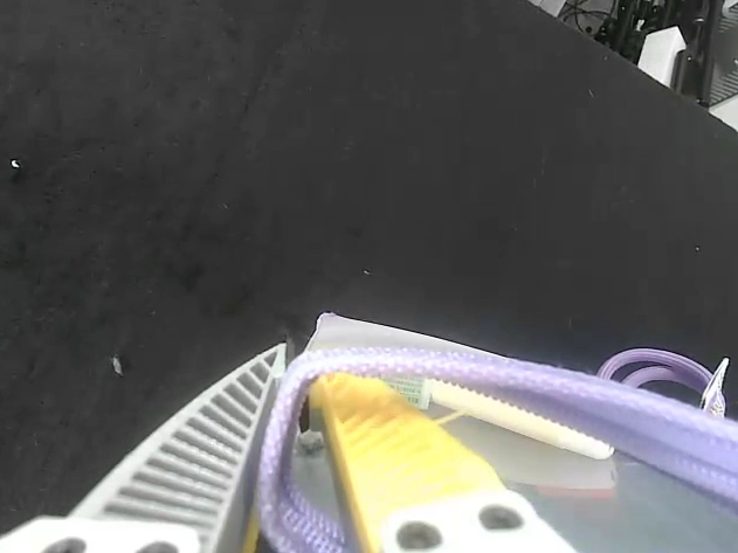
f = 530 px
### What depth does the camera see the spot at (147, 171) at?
Maybe 273 millimeters.

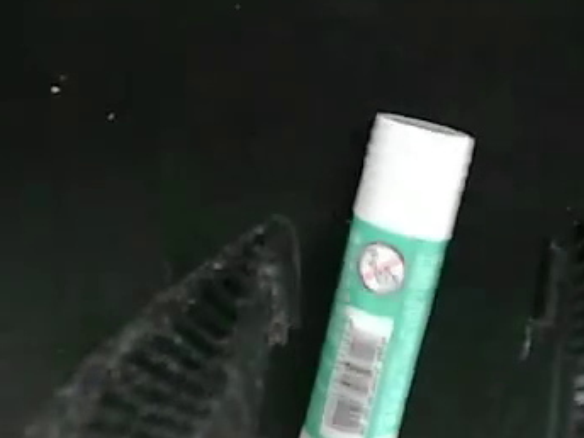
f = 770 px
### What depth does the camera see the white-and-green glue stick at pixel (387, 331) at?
Maybe 157 millimeters.

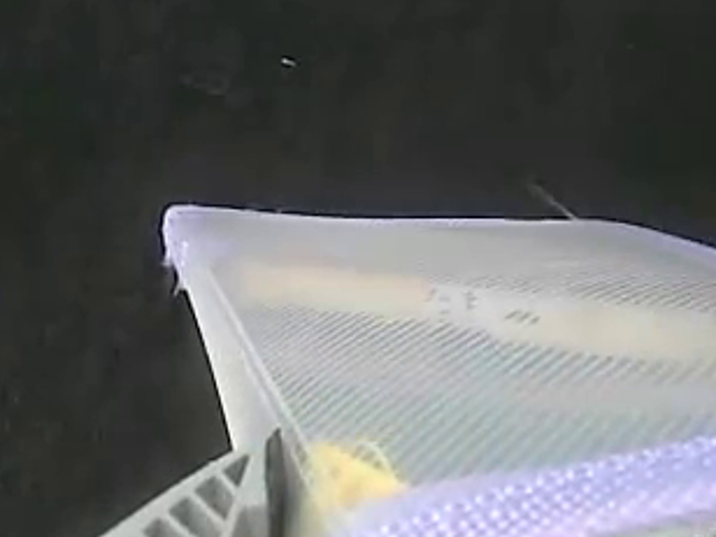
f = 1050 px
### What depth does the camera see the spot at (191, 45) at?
Maybe 308 millimeters.

